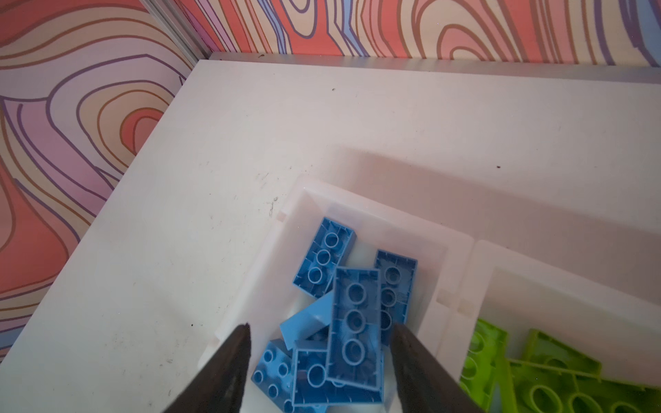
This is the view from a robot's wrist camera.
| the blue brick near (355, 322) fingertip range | 7 cm |
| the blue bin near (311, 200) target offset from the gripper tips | 0 cm left, 1 cm up and 10 cm forward |
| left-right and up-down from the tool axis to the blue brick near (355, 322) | 3 cm right and 4 cm down |
